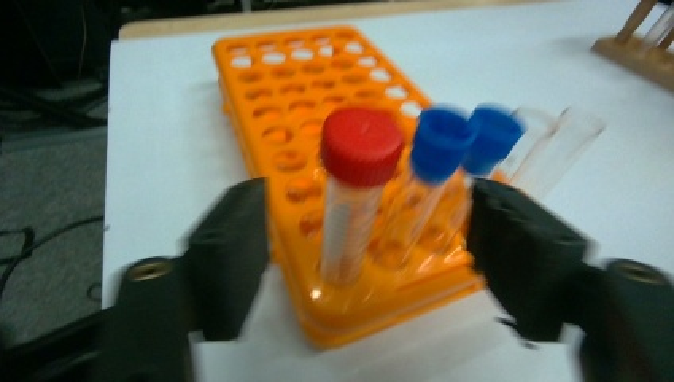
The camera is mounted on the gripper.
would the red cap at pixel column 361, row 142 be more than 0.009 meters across Yes
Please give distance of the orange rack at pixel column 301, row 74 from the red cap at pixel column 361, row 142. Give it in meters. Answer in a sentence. The orange rack at pixel column 301, row 74 and the red cap at pixel column 361, row 142 sit about 0.174 meters from each other.
